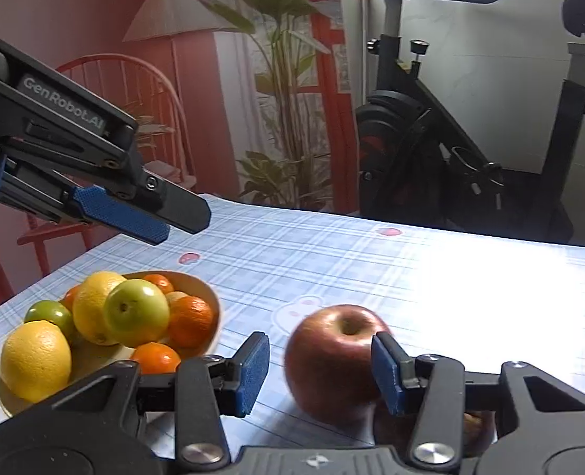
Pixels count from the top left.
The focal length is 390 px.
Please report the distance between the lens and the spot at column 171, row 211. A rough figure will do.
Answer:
~0.18 m
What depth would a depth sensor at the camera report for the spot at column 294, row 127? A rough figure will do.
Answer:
~1.04 m
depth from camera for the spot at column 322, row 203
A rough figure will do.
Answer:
~1.15 m
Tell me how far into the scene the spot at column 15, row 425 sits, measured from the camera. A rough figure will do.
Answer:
~0.06 m
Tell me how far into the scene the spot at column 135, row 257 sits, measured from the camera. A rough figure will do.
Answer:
~0.46 m
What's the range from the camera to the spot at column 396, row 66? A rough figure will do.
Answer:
~1.03 m
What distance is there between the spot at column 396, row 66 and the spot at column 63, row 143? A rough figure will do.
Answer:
~1.09 m
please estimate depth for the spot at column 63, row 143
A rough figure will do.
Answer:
~0.12 m
